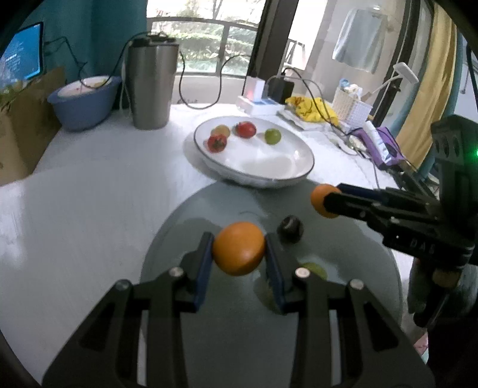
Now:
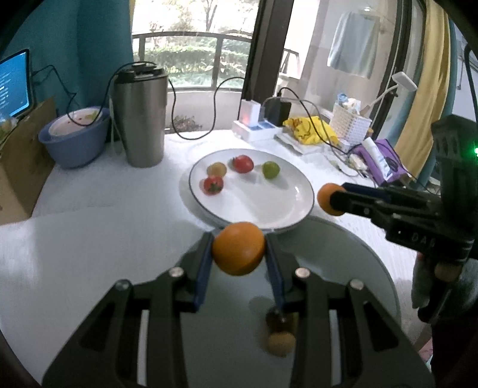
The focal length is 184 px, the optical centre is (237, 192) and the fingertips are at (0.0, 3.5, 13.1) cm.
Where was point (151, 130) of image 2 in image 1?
[159, 94]
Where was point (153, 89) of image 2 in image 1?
[165, 55]
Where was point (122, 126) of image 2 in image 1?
[133, 88]
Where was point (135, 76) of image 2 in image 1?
[149, 41]
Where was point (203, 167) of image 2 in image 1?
[208, 129]
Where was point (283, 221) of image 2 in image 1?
[282, 177]
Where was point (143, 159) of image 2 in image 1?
[149, 120]
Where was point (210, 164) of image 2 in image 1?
[214, 126]
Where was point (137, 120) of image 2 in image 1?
[148, 82]
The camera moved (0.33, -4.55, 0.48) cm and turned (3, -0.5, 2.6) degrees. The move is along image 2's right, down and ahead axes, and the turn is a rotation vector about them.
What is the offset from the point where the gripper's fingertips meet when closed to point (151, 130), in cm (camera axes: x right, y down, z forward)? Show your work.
Match in image 1: (159, 94)
Lens distortion: too large to triangulate
Estimated depth ≈ 24.7 cm
Right of the camera ≈ -13.3 cm
Down from the camera ≈ -9.5 cm
Offset = (right, down, depth) - fingertips = (-13.3, -9.5, 24.7) - (0.0, 3.5, 13.1) = (-13.3, -13.0, 11.6) cm
Between the fingers? no
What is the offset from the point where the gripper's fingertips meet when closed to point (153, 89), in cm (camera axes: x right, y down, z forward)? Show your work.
Match in image 1: (165, 55)
Lens distortion: too large to triangulate
Estimated depth ≈ 20.4 cm
Right of the camera ≈ -11.6 cm
Down from the camera ≈ -14.1 cm
Offset = (right, down, depth) - fingertips = (-11.6, -14.1, 20.4) - (0.0, 3.5, 13.1) = (-11.6, -17.6, 7.3) cm
Between the fingers? no
